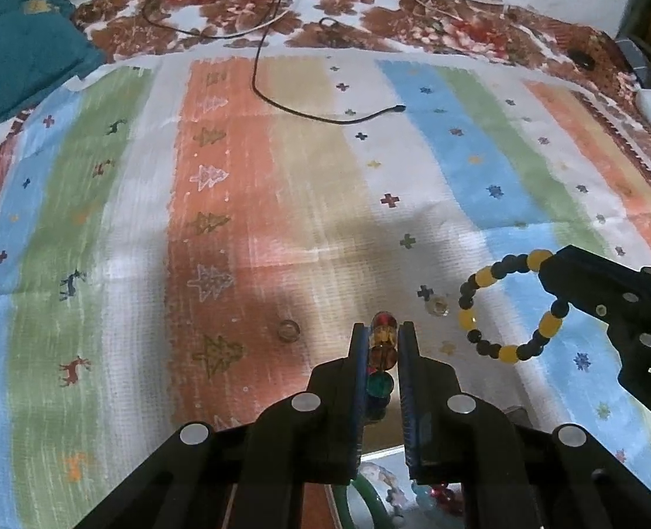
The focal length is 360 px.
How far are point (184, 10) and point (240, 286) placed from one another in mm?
662

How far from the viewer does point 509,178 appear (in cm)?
42.8

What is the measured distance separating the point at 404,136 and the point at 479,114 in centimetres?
17.4

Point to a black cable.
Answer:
[318,117]

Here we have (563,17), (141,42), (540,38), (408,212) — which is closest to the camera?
(408,212)

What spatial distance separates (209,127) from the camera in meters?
0.419

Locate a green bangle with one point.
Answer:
[376, 524]

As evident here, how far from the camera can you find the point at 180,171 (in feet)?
1.231

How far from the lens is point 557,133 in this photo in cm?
53.1

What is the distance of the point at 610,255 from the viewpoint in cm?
38.0

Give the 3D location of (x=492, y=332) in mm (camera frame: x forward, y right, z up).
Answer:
(306, 154, -65)

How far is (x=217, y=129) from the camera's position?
0.419 meters

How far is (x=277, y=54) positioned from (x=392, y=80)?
205mm

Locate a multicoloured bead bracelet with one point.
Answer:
[383,354]

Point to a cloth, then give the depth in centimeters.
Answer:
[288, 330], 29.5 centimeters

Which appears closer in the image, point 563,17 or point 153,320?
point 153,320

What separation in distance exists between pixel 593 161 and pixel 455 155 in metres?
0.317

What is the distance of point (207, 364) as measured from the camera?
0.268 m

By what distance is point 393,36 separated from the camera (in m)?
0.635

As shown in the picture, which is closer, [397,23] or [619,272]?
[619,272]

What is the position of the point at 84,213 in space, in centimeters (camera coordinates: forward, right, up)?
(32.9, -27.0, 5.1)
